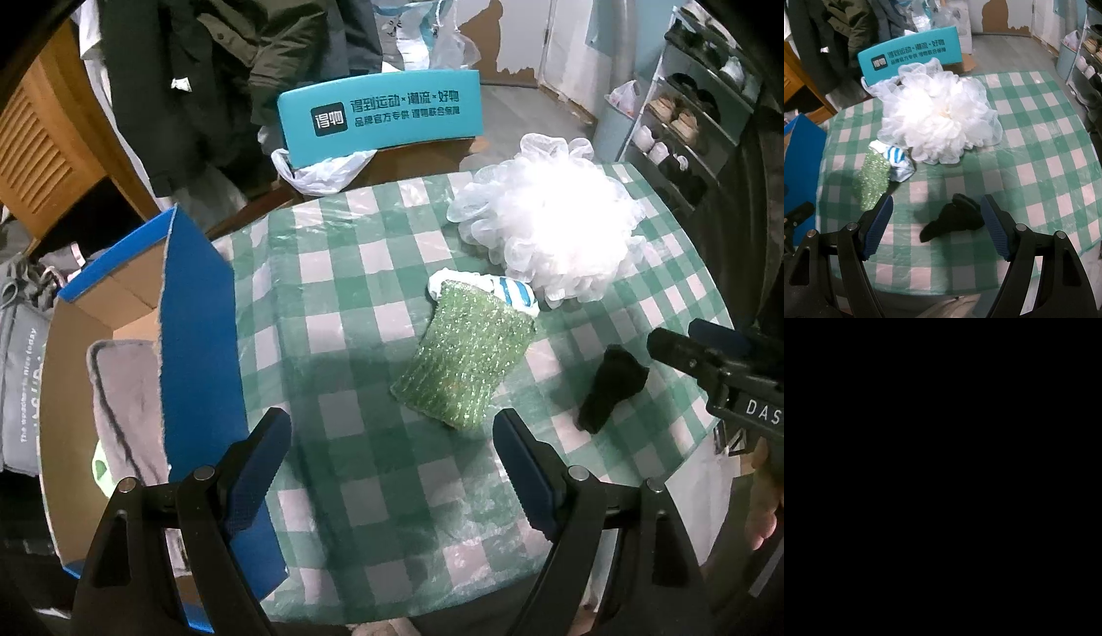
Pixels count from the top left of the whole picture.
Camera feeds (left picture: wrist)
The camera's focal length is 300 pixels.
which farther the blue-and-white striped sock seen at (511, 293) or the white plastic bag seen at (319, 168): the white plastic bag
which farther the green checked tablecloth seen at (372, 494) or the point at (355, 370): the point at (355, 370)
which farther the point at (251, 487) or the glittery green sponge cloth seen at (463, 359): the glittery green sponge cloth seen at (463, 359)
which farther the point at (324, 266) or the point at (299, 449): the point at (324, 266)
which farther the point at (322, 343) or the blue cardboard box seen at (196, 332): the point at (322, 343)
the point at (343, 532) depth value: 180 mm
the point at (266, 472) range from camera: 85 mm
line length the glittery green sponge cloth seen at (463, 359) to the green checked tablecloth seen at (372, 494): 121 mm
